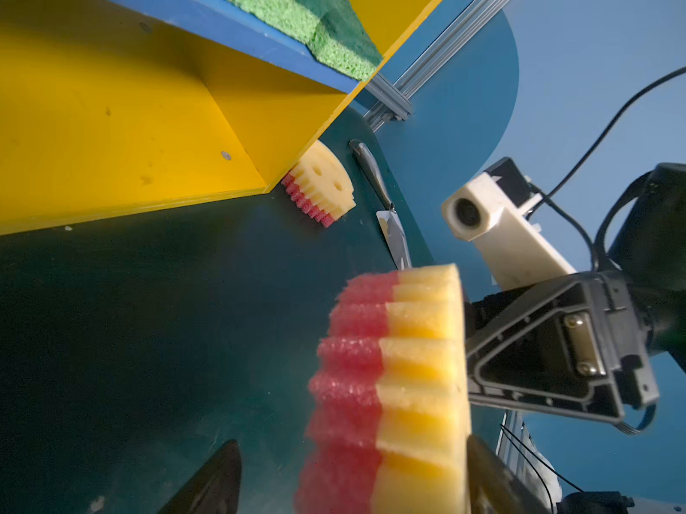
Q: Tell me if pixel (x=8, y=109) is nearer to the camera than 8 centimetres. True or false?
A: False.
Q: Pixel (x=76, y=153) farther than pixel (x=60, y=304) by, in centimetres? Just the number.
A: 3.2
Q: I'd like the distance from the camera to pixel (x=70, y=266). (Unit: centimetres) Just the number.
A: 17.0
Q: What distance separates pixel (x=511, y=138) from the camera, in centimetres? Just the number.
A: 59.9
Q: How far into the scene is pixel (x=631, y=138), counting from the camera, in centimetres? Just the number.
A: 50.5
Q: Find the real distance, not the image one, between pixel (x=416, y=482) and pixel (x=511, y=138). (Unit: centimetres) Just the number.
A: 68.2
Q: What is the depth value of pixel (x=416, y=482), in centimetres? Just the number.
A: 6.7
